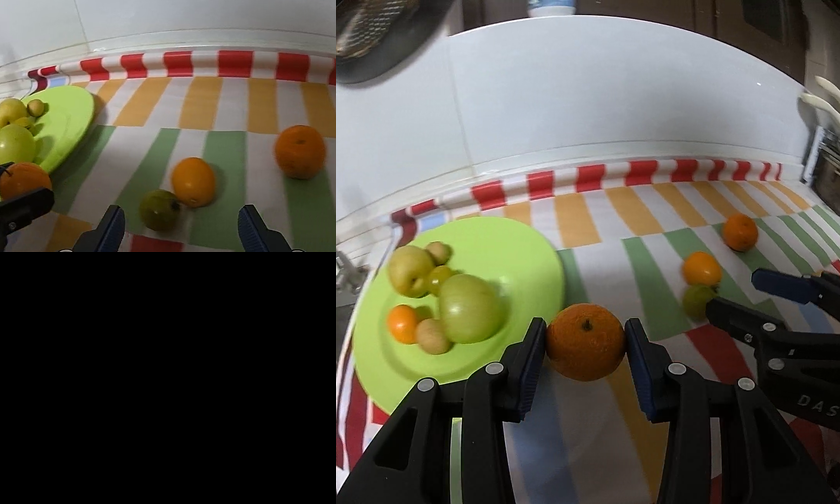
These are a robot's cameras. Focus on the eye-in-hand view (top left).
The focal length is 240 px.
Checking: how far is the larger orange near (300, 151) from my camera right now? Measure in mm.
Its depth is about 152 millimetres.
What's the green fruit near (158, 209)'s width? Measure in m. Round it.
Looks like 0.03 metres.
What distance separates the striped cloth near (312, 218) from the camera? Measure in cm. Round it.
Estimated at 14 centimetres.
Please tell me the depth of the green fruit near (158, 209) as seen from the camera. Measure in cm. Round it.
About 14 centimetres.
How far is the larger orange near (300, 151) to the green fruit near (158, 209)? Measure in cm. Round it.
10 centimetres
